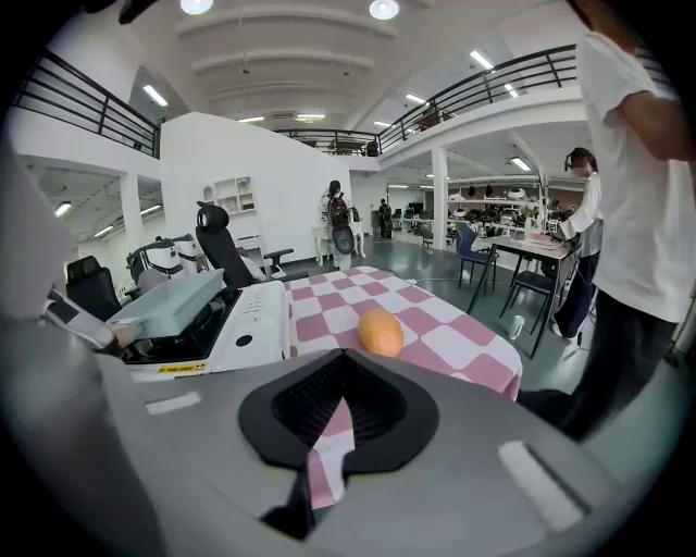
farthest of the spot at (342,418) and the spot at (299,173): The spot at (299,173)
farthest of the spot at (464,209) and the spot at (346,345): The spot at (464,209)
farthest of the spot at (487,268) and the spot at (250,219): The spot at (250,219)
